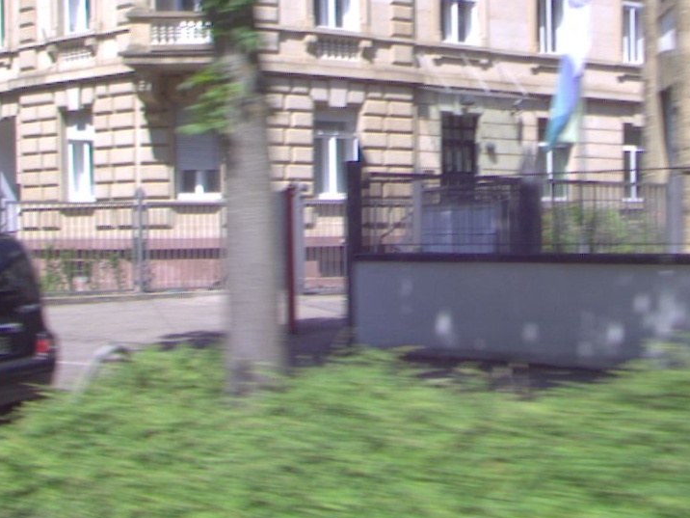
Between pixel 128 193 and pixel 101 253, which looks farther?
pixel 128 193

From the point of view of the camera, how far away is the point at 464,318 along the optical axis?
9344 mm

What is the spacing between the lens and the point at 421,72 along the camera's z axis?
22296 millimetres

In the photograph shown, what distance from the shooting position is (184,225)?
20479 mm

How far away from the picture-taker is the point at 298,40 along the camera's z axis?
2084 centimetres

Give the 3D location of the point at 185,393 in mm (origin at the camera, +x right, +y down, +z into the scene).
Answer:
(-946, 772, 5784)

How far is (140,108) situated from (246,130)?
15.7 meters

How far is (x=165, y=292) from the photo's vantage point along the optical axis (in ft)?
62.8

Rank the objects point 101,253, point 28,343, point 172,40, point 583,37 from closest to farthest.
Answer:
point 28,343 < point 583,37 < point 101,253 < point 172,40

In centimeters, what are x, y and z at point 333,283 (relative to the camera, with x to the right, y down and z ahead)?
(-22, 52, 2121)

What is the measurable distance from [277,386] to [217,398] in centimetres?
43

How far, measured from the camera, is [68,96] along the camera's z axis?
21.9 metres

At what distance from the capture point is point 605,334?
8486 mm

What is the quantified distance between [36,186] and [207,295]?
19.9ft

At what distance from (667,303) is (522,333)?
145cm

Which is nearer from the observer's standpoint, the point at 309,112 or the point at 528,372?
the point at 528,372

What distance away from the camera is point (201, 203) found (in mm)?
19614

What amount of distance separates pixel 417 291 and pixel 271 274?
417 centimetres

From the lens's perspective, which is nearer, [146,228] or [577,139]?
[577,139]

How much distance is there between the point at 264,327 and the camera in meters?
5.65

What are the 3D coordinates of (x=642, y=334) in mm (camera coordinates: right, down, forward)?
(2658, 646, 8271)

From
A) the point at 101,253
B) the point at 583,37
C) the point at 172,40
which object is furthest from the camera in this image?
the point at 172,40

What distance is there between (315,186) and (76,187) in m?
5.73
